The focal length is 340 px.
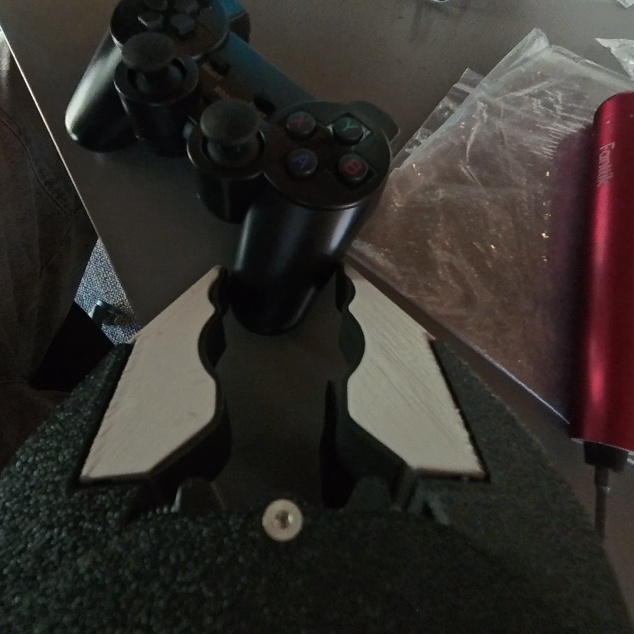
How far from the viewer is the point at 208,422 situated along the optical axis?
7.0cm

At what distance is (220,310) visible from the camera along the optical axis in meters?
0.123

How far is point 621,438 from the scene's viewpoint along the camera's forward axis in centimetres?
12.7

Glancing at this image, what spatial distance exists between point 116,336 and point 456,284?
2.917 ft

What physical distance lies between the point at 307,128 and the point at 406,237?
0.069 m

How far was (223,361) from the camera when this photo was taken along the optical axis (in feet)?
0.467

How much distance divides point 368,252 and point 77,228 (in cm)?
41.3

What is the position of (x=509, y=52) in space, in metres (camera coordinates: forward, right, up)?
(0.186, 0.102, 0.142)

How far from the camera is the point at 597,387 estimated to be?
135mm

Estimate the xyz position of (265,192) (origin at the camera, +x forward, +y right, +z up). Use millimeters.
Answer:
(111, -18, 42)

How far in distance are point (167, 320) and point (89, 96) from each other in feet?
0.386

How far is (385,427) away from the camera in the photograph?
0.072 m

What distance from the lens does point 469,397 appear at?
8.0cm

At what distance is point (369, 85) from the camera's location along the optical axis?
0.183 m

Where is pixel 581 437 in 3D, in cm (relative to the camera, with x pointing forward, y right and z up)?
(13.3, 9.4, -4.3)

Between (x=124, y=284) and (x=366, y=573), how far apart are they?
14.6cm

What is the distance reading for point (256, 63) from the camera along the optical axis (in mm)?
129

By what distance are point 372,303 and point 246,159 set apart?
0.204 ft
